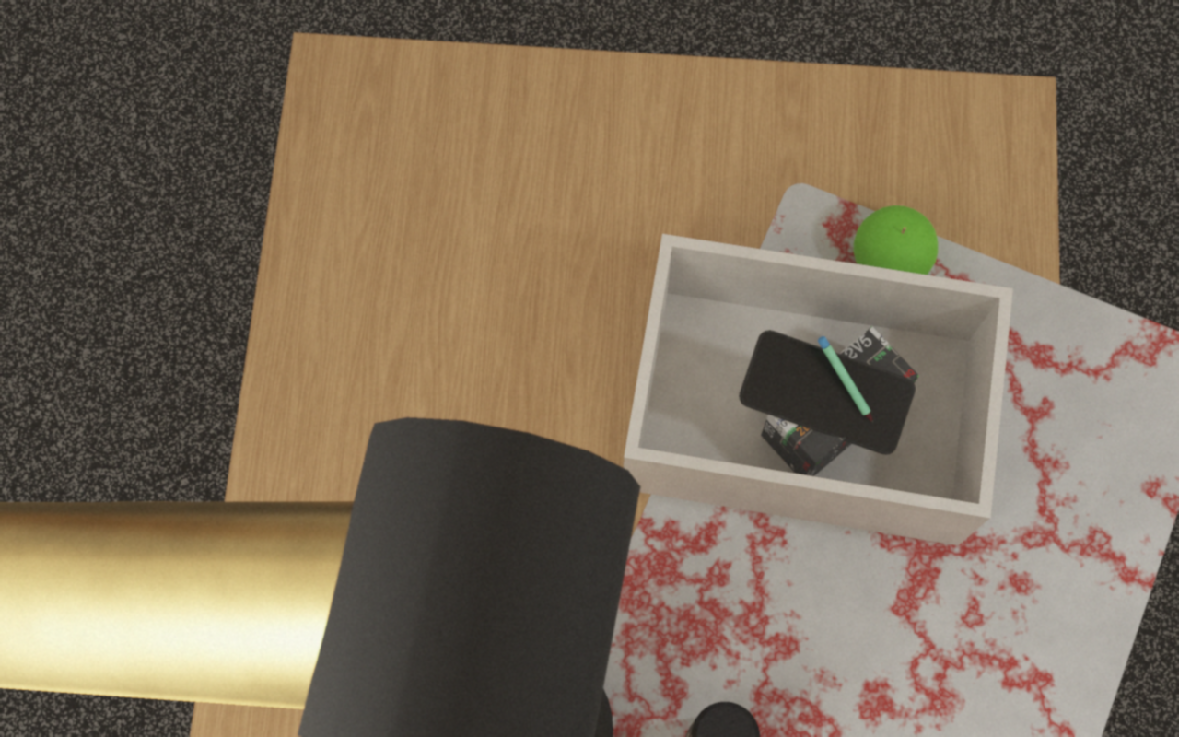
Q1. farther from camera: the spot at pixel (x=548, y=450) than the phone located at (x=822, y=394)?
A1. nope

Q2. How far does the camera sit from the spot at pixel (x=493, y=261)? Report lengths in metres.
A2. 1.43 metres

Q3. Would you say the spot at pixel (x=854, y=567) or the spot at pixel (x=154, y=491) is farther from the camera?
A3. the spot at pixel (x=154, y=491)

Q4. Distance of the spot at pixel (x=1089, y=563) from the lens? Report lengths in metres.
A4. 1.33 metres

